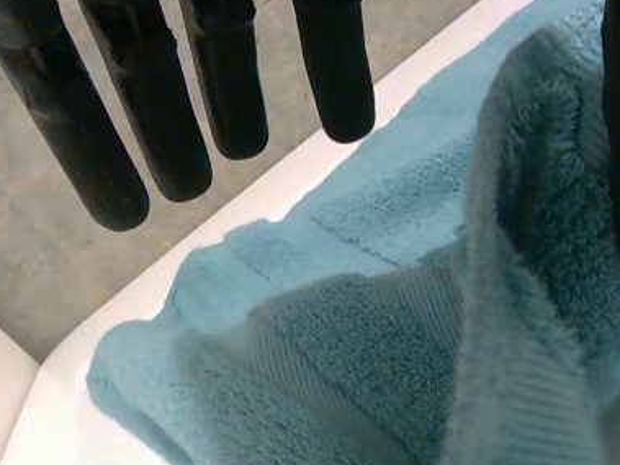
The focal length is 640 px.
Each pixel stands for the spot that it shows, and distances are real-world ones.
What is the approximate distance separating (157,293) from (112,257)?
10.3 cm

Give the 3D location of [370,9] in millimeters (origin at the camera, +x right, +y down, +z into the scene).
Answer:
(58, -213, 629)

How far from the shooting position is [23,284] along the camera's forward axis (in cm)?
61.0

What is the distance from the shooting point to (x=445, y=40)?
2.012 feet

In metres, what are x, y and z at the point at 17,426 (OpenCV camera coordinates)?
(-0.223, 0.148, 0.483)

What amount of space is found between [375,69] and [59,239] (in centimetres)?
34.4

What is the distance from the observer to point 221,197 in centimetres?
63.2

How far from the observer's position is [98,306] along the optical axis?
628 millimetres

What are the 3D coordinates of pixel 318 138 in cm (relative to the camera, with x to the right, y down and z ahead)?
(0.8, -8.8, 61.8)

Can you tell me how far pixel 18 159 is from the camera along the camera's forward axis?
1.927 ft

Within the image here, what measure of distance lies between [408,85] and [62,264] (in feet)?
1.182

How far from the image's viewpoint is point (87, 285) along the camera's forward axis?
2.041 feet

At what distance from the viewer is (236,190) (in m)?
0.633

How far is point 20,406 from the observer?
520 millimetres

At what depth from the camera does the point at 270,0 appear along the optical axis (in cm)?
60.8
